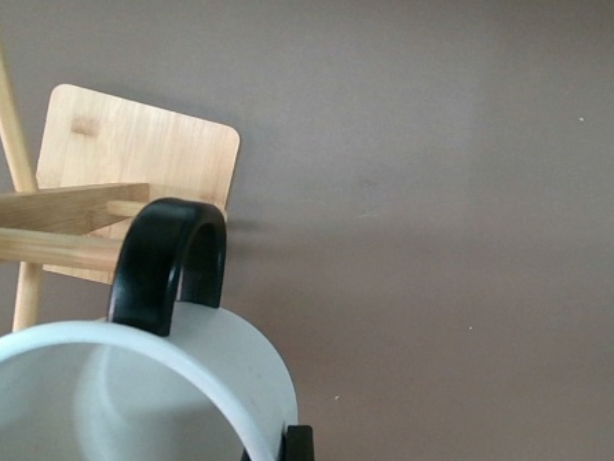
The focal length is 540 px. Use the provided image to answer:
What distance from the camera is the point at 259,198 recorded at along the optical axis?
1.584 feet

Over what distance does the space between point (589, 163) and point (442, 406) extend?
0.904 feet

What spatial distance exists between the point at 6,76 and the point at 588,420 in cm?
58.0

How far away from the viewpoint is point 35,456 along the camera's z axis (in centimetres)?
16.7

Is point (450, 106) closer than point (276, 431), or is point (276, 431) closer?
point (276, 431)

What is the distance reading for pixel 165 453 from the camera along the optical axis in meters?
0.200

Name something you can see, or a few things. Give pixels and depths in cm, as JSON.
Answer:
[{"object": "cup", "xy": [79, 442], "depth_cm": 18.4}, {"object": "rack peg", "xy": [37, 247], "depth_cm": 20.2}]

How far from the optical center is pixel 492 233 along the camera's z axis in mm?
505

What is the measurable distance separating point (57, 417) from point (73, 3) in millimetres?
392

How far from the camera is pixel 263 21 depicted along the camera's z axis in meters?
0.468

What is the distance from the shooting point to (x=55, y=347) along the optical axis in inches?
6.15

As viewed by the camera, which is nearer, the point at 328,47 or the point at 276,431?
the point at 276,431

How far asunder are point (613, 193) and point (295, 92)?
0.321m

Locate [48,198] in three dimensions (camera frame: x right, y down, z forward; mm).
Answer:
(-121, -15, 253)

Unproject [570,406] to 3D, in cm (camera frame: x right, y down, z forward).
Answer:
(27.0, 18.0, 53.0)

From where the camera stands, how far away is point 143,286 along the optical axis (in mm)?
133

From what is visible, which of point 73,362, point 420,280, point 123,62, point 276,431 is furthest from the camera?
point 420,280

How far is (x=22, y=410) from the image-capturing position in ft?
0.519
